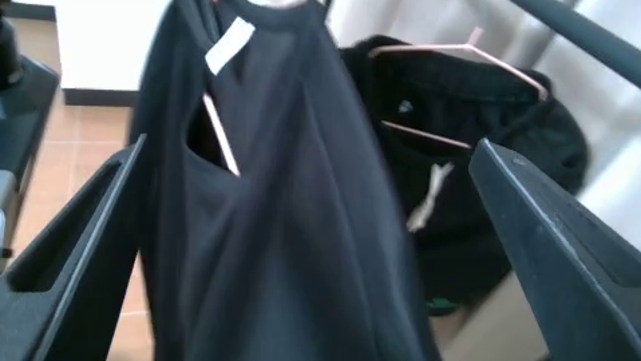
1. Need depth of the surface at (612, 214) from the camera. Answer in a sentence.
The range from the camera to the surface at (612, 214) is 60.2 cm.
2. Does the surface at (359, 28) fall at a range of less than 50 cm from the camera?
no
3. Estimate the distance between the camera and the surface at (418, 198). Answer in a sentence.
The surface at (418, 198) appears at a camera distance of 61.8 cm.
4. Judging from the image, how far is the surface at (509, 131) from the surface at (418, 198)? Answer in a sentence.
The estimated distance from the surface at (418, 198) to the surface at (509, 131) is 14.4 cm.
